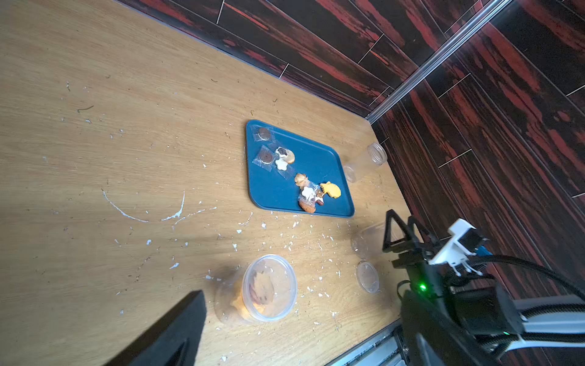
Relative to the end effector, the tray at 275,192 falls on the left.
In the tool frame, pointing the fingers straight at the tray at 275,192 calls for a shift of 2.1 inches left and 5.0 inches down.
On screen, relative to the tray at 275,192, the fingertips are lower.
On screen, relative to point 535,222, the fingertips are lower.
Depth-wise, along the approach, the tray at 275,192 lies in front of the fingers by 12.9 inches.
